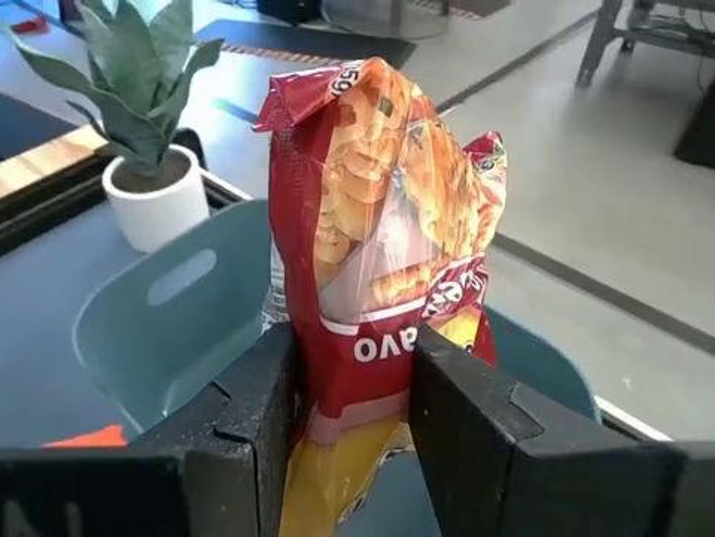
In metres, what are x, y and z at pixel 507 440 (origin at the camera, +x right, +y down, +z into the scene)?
(0.019, 0.022, 0.063)

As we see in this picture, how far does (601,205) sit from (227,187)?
182.5 cm

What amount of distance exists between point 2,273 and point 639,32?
3077 mm

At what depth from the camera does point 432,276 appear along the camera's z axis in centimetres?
9.8

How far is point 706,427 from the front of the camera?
1326mm

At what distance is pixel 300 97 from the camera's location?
0.085 metres

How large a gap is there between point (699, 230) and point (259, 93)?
7.000 feet

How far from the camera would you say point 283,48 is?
10.226 ft

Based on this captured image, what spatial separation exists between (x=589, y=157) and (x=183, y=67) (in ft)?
7.192

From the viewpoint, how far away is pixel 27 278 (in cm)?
45.9

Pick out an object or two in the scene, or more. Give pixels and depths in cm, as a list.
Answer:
- dark red packet (377, 284): 8.9 cm

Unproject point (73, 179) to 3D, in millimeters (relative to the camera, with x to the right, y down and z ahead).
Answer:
(-343, -107, 553)

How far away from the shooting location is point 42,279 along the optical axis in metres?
0.458

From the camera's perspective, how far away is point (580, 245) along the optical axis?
1826 millimetres

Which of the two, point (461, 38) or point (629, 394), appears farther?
point (461, 38)

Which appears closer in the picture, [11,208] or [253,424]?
[253,424]

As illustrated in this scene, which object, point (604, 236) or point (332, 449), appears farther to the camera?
point (604, 236)

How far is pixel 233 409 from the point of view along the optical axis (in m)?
0.066
